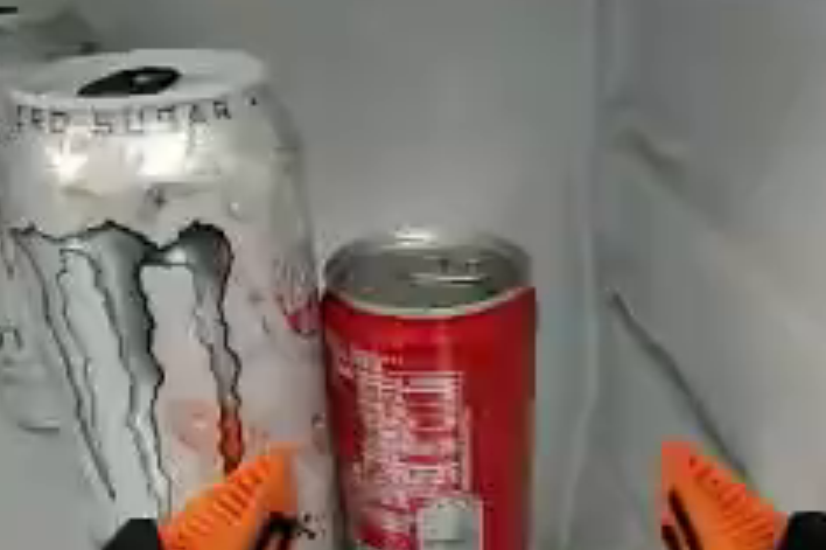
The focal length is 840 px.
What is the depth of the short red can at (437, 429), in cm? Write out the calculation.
Real size: about 5.4 cm
Opposite edges: (330, 429), (533, 429)
Apparent size = 533 - 330 = 203 px
Distance from the camera = focal length * real size / apparent size = 840 * 5.4 / 203 = 22.3 cm
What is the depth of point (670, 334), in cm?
35.5
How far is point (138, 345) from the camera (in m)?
0.176
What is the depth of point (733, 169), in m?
0.286
